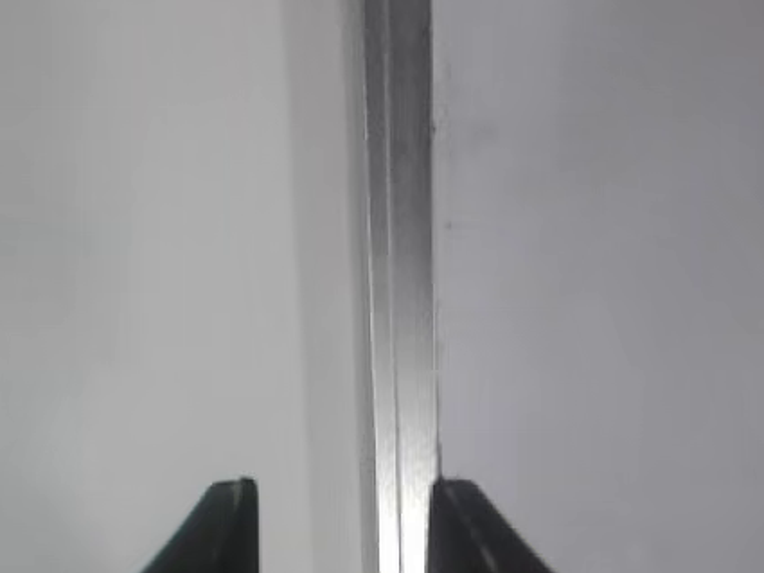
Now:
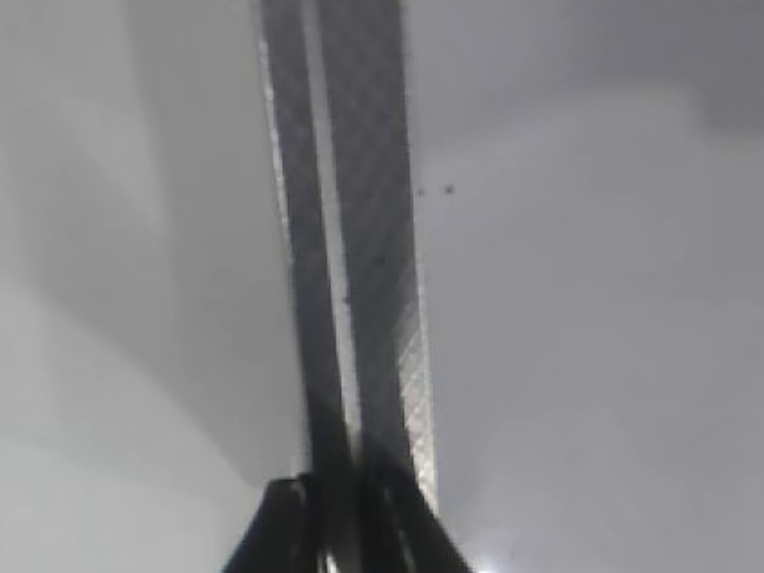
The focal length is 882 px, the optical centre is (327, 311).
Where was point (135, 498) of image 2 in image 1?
[251, 70]
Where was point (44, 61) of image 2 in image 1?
out of view
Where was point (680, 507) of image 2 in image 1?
[574, 105]
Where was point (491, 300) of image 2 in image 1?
out of view
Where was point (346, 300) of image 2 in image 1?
out of view
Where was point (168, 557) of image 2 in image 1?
[266, 115]
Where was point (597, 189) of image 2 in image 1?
out of view
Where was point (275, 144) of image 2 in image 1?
out of view
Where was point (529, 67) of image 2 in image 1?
out of view
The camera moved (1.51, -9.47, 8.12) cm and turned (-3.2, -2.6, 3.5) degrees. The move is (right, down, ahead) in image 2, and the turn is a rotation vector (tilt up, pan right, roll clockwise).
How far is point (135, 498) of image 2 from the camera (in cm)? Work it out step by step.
In image 1: (251, 70)
Lens distortion: small
With the camera's turn undone = (251, 70) rotated by (3.2, 2.6, -3.5) degrees = (274, 21)
Disparity in y = 21 − 498 = -477 px
Pixels from centre = 21 − 311 = -290 px
Depth = (focal length × move down − pixels from centre × move ahead) / disparity = (882 × (-9.47) − (-290) × 8.12) / (-477) = (-8352.54 − (-2354.8)) / (-477) = -5997.74 / (-477) = 12.6 cm
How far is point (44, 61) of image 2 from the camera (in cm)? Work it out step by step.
In image 1: out of view, so can't triangulate
Estimated depth ≈ 10.6 cm
